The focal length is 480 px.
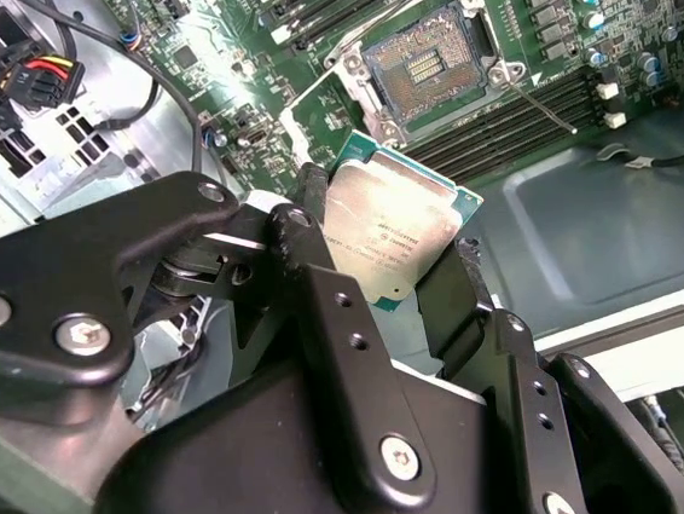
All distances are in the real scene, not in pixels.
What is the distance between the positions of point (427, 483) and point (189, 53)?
0.282 m

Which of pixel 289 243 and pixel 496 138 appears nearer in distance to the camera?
pixel 289 243

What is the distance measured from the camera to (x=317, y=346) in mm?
77

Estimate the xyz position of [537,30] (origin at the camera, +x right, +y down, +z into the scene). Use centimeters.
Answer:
(11.0, -12.7, 26.4)

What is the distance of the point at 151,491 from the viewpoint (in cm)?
5.2

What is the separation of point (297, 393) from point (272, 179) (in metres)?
0.266

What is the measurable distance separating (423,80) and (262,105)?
9.9 centimetres

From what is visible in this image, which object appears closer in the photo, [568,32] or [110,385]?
[110,385]

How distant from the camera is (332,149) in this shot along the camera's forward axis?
312 mm

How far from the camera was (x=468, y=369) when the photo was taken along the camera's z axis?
4.53 inches

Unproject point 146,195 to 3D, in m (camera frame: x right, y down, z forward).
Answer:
(-0.038, -0.012, 0.093)

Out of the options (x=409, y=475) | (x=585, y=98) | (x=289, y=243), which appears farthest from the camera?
(x=585, y=98)

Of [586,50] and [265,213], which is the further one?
[586,50]

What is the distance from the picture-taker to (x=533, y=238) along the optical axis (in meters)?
0.266

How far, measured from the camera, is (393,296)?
0.162 metres

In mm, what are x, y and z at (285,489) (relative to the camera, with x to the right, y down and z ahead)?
(-7, 29, 60)

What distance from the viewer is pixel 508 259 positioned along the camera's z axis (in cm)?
26.2

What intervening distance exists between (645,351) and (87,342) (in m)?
0.214

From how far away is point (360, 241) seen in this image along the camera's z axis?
0.149 meters

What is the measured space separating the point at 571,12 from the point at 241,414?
285mm

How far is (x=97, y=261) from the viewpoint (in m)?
0.073

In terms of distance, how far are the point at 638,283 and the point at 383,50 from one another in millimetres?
180

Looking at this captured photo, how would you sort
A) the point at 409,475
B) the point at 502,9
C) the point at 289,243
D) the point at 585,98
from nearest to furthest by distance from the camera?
the point at 409,475 < the point at 289,243 < the point at 502,9 < the point at 585,98
